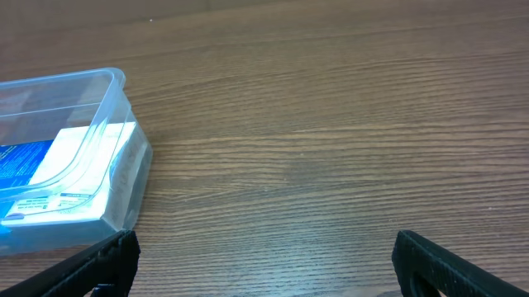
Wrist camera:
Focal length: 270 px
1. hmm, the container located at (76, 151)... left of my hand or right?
Left.
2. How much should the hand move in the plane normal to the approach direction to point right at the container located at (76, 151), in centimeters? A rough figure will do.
Left by 18 centimeters and down by 4 centimeters.
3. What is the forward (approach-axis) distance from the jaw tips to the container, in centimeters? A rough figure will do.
15 centimeters.
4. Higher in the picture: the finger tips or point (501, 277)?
The finger tips.
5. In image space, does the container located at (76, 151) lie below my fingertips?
No.
